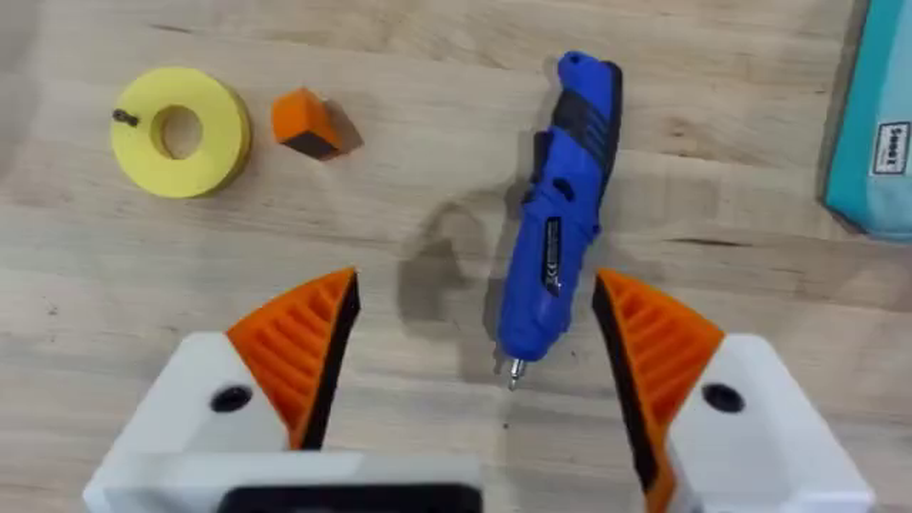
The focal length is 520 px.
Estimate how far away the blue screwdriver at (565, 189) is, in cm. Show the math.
True size ≈ 20.0 cm
Edges: (528, 362), (594, 59)
Size in the image = √((594 − 528)² + (362 − 59)²) = 310 px
Distance from the camera = focal length × true size ÷ size in the image = 520 × 20.0 ÷ 310 = 33.5 cm
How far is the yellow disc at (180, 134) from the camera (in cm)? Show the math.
True size ≈ 8.9 cm
Edges: (130, 84), (225, 179)
Size in the image = √((225 − 130)² + (179 − 84)²) = 134 px
Distance from the camera = focal length × true size ÷ size in the image = 520 × 8.9 ÷ 134 = 34.5 cm
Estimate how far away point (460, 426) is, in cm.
38.3
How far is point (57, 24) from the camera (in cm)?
36.4
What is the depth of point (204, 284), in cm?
37.5
